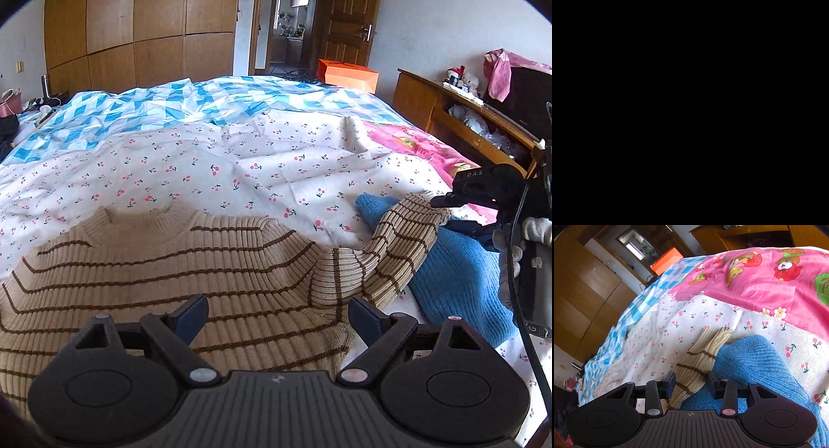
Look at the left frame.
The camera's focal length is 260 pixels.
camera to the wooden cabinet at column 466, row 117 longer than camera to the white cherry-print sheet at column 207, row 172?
yes
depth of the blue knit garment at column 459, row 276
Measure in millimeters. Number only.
213
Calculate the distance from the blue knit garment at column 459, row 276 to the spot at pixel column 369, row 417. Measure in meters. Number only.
0.237
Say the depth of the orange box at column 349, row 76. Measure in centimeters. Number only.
92.7
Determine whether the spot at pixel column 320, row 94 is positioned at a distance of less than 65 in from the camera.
yes
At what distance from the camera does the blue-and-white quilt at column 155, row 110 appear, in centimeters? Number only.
56.5
